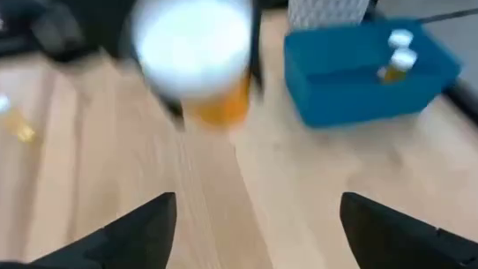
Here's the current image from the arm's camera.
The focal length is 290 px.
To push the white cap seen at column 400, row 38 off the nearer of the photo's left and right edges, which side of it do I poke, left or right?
left

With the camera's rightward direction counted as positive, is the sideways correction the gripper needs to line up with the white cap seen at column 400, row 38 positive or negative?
positive

